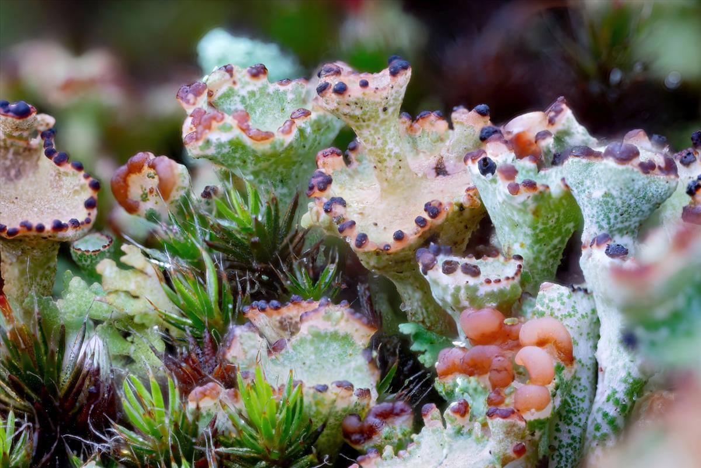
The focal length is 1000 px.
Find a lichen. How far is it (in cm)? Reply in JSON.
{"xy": [395, 179], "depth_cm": 5.7}
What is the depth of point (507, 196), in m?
0.051
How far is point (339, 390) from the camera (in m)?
0.051
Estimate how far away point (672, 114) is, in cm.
7.5
